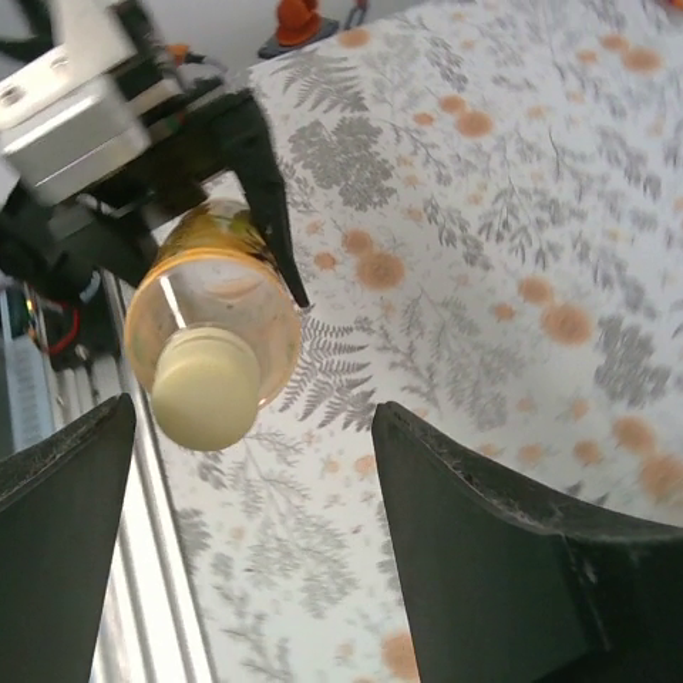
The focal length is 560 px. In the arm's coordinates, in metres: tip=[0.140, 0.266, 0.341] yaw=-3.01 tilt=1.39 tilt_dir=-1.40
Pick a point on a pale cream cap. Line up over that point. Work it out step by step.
Pale cream cap: pixel (207, 400)
Where the gripper would land: (255, 416)
Offset right in the picture: about -0.013 m
Offset up in the picture: about 0.004 m
Picture right, in the arm's axes = (cos(yaw), sin(yaw)) = (cos(-3.01), sin(-3.01)) = (-0.991, -0.131)
Picture up, in the arm's axes = (-sin(yaw), cos(yaw)) = (0.131, -0.991)
Move = offset right * picture right + offset up * picture up = -0.013 * (-0.991, -0.131) + 0.004 * (0.131, -0.991) = (0.013, -0.002) m
Target = tip + move = (0.140, 0.266) + (0.013, -0.002) = (0.153, 0.264) m
Distance to move = sqrt(0.013^2 + (-0.002)^2) = 0.013 m
Lined up already (within 0.02 m)? 0.013 < 0.02, so yes
